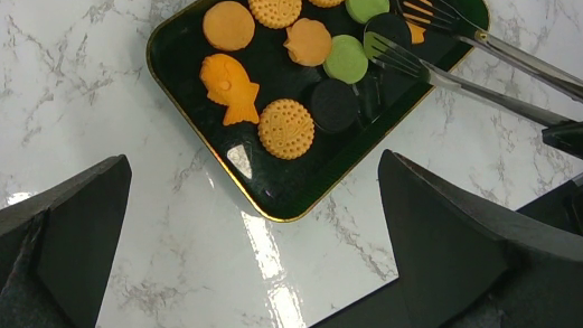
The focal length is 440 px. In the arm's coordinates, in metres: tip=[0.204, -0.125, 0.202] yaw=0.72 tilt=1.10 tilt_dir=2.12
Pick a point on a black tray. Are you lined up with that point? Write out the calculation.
Black tray: at (279, 189)
Spot straight below the gripper: (173, 182)
Gap right in the picture ~ 0.085 m
Gap up in the picture ~ -0.005 m
Picture right, in the arm's axes = (cos(yaw), sin(yaw)) = (cos(0.72), sin(0.72)) = (0.752, 0.659)
Picture up, in the arm's axes = (-sin(yaw), cos(yaw)) = (-0.659, 0.752)
Move = gap right * picture right + gap up * picture up = 0.085 * (0.752, 0.659) + (-0.005) * (-0.659, 0.752) = (0.067, 0.052) m
Goal = tip + move = (0.204, -0.125) + (0.067, 0.052) = (0.271, -0.073) m
Distance to move = sqrt(0.067**2 + 0.052**2) = 0.085 m
Lined up (within 0.02 m)? 0.085 >= 0.02, so no
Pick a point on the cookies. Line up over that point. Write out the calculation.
Cookies: at (308, 41)
Spot straight below the gripper: (173, 182)
Gap right in the picture ~ 0.106 m
Gap up in the picture ~ 0.116 m
Picture right, in the arm's axes = (cos(yaw), sin(yaw)) = (cos(0.72), sin(0.72)) = (0.752, 0.659)
Picture up, in the arm's axes = (-sin(yaw), cos(yaw)) = (-0.659, 0.752)
Move = gap right * picture right + gap up * picture up = 0.106 * (0.752, 0.659) + 0.116 * (-0.659, 0.752) = (0.003, 0.157) m
Goal = tip + move = (0.204, -0.125) + (0.003, 0.157) = (0.207, 0.032) m
Distance to move = sqrt(0.003**2 + 0.157**2) = 0.157 m
Already lined up (within 0.02 m)? 0.157 >= 0.02, so no
